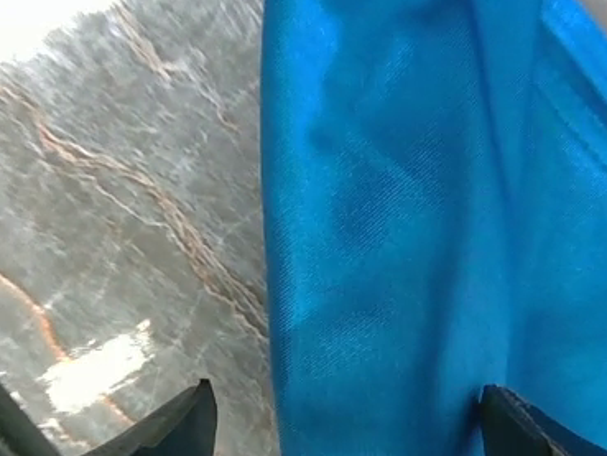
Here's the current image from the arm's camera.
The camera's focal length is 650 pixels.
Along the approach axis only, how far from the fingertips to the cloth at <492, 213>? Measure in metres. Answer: About 0.032 m along the axis.
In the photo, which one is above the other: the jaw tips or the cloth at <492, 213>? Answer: The cloth at <492, 213> appears above the jaw tips in the photo.
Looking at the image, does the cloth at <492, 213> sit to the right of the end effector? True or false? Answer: true
